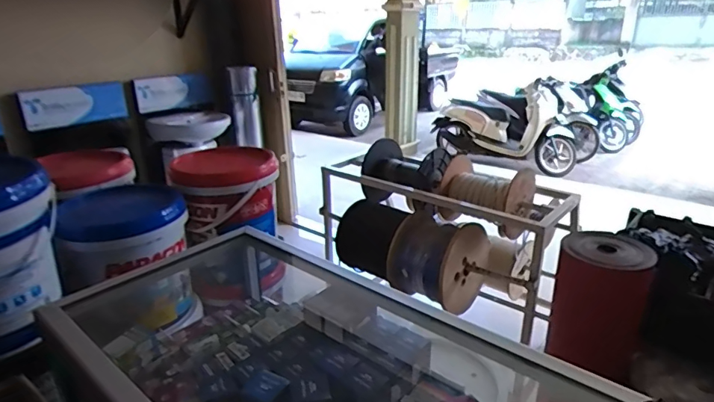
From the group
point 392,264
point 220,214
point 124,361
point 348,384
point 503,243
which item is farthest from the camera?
point 503,243

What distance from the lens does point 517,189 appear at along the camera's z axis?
1.713m

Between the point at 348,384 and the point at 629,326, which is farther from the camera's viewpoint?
the point at 629,326

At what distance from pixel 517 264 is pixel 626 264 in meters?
0.984

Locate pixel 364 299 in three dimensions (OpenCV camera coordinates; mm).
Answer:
(12, 156, 728)

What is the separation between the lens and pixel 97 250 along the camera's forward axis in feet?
3.512

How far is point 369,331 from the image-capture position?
2.427ft

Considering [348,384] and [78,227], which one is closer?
[348,384]

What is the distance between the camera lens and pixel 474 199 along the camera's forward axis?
6.010 feet

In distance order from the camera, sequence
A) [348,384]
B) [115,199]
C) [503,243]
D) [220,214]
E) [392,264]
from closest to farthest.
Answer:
1. [348,384]
2. [115,199]
3. [220,214]
4. [392,264]
5. [503,243]

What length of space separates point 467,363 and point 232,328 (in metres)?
0.548

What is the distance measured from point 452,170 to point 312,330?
1.336m

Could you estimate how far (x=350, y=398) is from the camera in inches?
23.83

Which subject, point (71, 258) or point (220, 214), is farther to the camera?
point (220, 214)

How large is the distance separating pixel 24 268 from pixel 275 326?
0.538 metres

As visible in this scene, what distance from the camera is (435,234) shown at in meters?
1.769

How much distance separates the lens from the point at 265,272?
1.515m

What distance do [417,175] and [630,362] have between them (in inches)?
40.20

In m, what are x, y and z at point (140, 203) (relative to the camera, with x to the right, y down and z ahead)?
(-0.573, 0.007, 1.209)

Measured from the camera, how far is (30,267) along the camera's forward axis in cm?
90.3

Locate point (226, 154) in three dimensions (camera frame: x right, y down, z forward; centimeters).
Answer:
(-41.2, -14.8, 144.7)

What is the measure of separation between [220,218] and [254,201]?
0.109 meters

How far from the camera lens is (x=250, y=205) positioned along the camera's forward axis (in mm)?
1364
